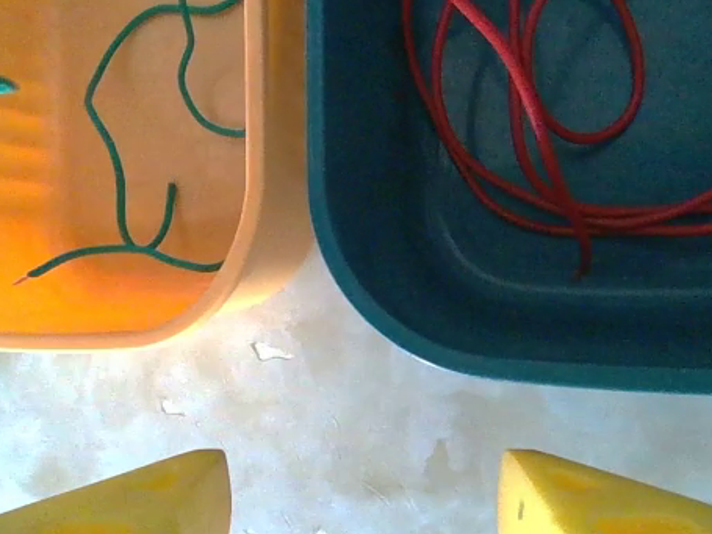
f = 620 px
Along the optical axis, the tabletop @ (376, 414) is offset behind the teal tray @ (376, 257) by 5 centimetres.
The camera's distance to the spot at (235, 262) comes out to 17 centimetres.
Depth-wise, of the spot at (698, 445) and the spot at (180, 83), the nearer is the spot at (698, 445).
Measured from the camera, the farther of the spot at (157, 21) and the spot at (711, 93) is the spot at (157, 21).
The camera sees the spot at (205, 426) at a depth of 25 centimetres.
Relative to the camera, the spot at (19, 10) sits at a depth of 27 centimetres.
